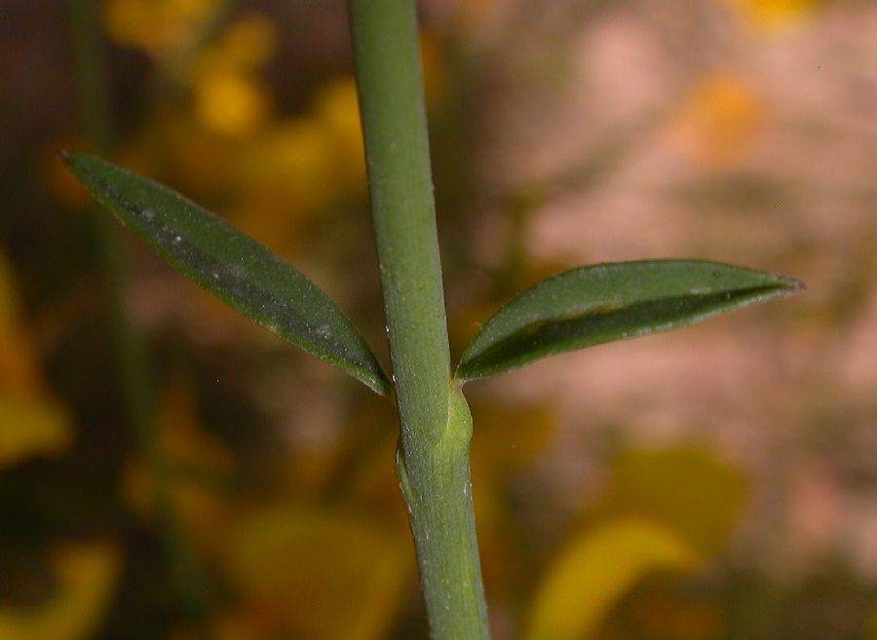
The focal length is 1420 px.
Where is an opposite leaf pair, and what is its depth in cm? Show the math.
Pixel: (489, 351)
Edges: (68, 164), (799, 286)
Size in pixels = √((799 - 68)² + (286 - 164)²) = 741 px
Real size ≈ 3.1 cm
Depth = focal length · real size / size in pixels = 1420 · 3.1 / 741 = 5.9 cm
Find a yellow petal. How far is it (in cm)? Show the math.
Pixel: (676, 492)
Edges: (610, 478), (741, 508)
Size in pixels = √((741 - 610)² + (508 - 478)²) = 134 px
Real size ≈ 1.0 cm
Depth = focal length · real size / size in pixels = 1420 · 1.0 / 134 = 10.6 cm
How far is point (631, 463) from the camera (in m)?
0.11
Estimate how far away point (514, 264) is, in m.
0.11
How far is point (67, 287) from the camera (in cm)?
15.6
